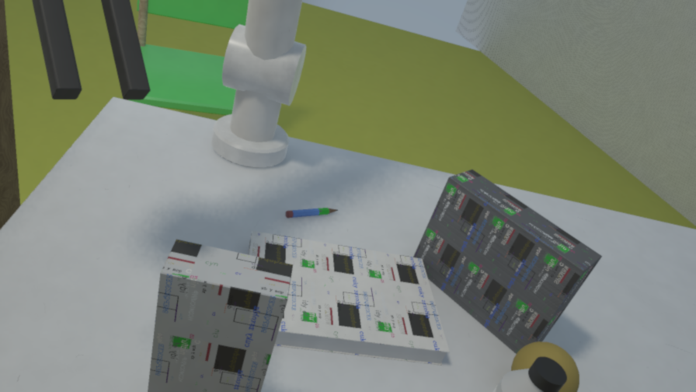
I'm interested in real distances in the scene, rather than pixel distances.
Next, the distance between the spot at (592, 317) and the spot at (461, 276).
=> 23.2 centimeters.
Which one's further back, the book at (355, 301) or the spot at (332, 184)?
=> The spot at (332, 184).
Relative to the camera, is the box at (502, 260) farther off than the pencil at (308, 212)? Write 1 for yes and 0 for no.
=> 0
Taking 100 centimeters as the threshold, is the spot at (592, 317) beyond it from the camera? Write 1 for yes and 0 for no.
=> 0
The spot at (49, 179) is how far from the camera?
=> 68.6 centimeters.
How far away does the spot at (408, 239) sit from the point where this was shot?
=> 79.9 centimeters.
